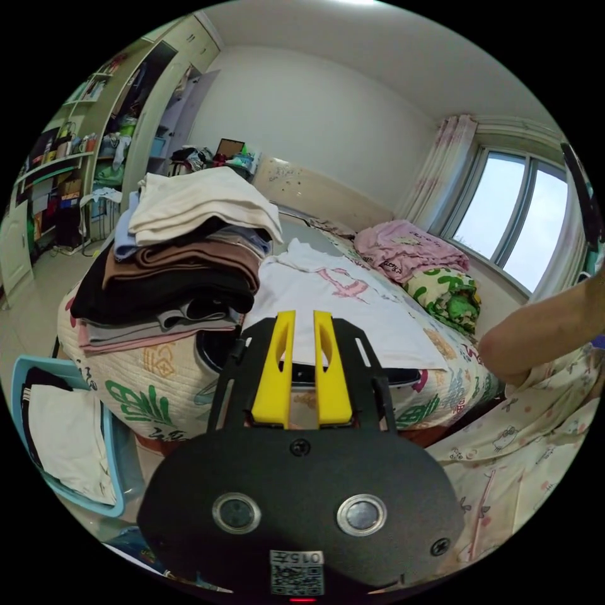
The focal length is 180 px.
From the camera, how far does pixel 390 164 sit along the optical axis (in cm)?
214.9

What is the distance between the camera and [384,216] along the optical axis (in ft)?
8.68

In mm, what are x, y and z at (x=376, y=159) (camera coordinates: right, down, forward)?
(1160, -2449, 2118)

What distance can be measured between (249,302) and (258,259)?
0.16 meters

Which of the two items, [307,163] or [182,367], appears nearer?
[182,367]

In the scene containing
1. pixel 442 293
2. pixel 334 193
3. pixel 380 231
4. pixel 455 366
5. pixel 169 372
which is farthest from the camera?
pixel 334 193

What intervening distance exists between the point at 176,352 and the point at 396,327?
0.70 m

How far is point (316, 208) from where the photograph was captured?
2543mm

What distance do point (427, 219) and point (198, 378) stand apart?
305.9 centimetres

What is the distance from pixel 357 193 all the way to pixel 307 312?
2.85 metres

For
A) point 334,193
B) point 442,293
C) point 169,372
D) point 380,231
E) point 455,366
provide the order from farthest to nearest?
1. point 334,193
2. point 380,231
3. point 442,293
4. point 455,366
5. point 169,372

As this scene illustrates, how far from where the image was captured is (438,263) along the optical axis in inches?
48.69

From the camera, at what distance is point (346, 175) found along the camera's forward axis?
2.28 metres

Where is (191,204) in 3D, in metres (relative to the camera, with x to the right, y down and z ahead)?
(-0.188, -0.173, 0.225)

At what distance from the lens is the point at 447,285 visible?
1.07 metres

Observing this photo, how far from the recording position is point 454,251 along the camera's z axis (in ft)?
4.10

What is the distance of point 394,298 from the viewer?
3.051 feet

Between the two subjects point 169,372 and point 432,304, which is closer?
point 169,372

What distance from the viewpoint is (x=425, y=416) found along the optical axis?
0.49 meters

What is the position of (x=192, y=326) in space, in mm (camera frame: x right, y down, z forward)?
(-205, 31, 283)

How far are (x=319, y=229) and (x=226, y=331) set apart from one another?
202.7 cm

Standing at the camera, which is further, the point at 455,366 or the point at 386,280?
the point at 386,280

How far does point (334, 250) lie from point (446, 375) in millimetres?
1106
